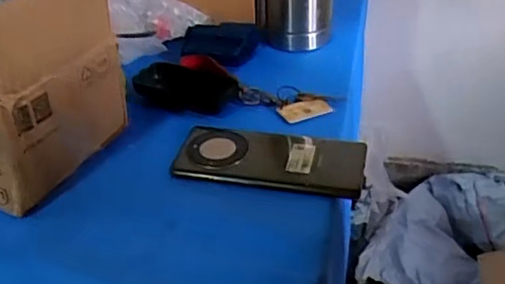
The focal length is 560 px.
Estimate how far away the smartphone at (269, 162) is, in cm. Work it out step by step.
Edges: (177, 151), (364, 169)
Actual size across the line of sight ~ 16.7 cm
Size in pixels = sqrt((364 - 177)**2 + (169 - 151)**2) = 188 px
Distance from the camera = focal length * actual size / size in pixels = 560 * 16.7 / 188 = 49.7 cm
